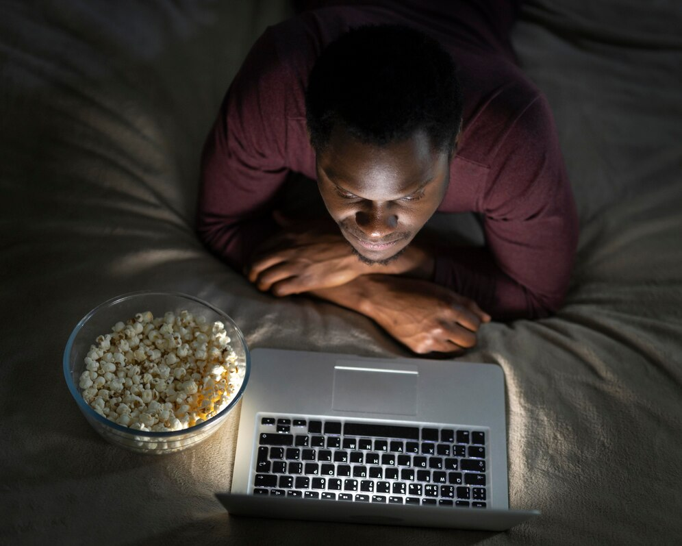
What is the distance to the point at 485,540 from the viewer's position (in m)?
1.02

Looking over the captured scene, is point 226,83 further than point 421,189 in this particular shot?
Yes

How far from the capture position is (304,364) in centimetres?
115

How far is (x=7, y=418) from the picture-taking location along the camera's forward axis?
1065 millimetres

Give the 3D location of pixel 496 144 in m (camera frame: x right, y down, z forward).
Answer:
(0.23, -0.19, 1.10)

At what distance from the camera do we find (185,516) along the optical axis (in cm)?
103

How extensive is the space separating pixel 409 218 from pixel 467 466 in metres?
0.38

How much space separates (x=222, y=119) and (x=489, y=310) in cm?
57

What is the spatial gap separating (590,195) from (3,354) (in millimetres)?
1054

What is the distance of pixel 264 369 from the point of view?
44.8 inches

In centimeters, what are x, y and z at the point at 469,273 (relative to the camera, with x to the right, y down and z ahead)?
(23, 0, 129)

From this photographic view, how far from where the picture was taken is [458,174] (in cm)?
115

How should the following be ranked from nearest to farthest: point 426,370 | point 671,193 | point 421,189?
point 421,189, point 426,370, point 671,193

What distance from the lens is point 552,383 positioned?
116cm

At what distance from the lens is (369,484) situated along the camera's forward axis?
3.47 ft

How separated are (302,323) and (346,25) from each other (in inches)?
18.9

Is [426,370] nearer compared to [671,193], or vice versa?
[426,370]

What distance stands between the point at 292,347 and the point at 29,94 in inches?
25.7

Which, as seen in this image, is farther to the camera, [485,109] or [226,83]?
[226,83]

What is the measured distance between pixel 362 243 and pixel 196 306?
0.29 metres

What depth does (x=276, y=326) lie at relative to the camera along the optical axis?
1198 millimetres

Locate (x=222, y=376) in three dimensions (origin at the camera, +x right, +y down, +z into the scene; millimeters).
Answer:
(-174, 152, 1081)

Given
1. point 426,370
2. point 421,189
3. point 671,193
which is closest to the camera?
point 421,189
